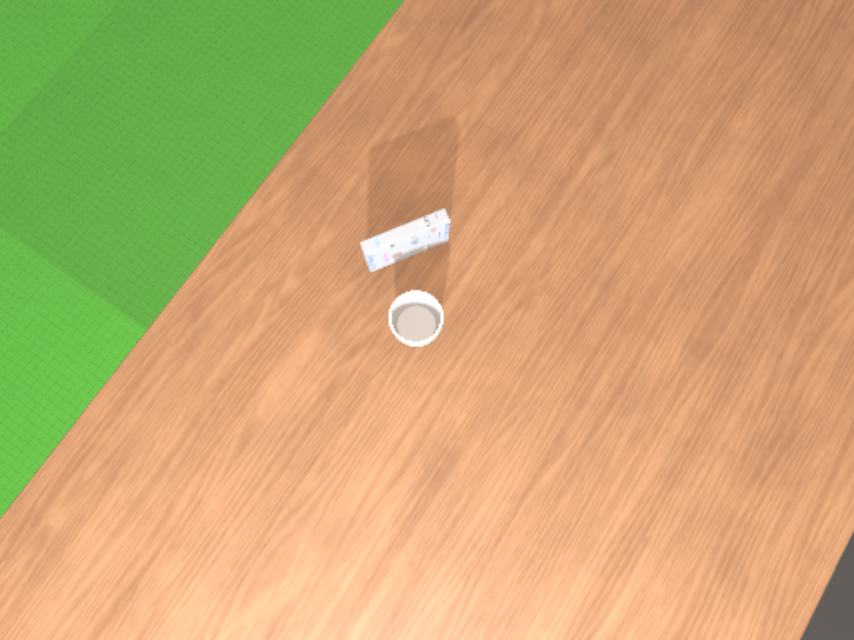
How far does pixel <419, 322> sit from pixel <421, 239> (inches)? 3.0 in.
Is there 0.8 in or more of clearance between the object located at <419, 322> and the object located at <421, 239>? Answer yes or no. Yes.
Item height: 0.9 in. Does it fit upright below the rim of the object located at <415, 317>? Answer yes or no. Yes.
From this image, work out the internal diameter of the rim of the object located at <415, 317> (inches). 1.7 in.
